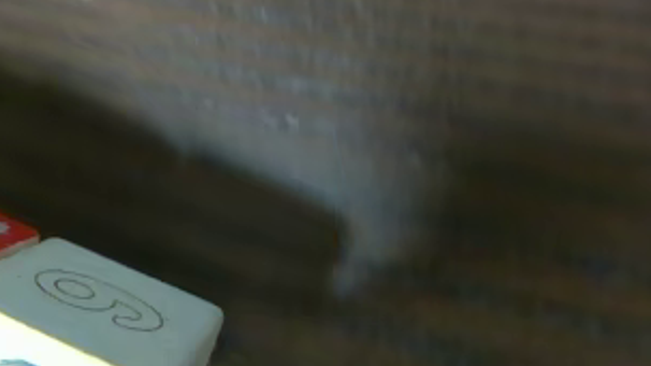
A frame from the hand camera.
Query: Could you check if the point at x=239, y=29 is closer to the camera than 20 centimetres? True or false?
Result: true
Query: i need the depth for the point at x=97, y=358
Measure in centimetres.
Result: approx. 7.7 centimetres
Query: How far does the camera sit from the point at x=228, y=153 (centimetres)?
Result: approx. 10.8 centimetres
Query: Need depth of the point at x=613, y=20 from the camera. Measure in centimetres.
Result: approx. 9.9 centimetres
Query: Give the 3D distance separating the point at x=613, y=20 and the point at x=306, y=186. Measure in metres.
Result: approx. 0.045 metres
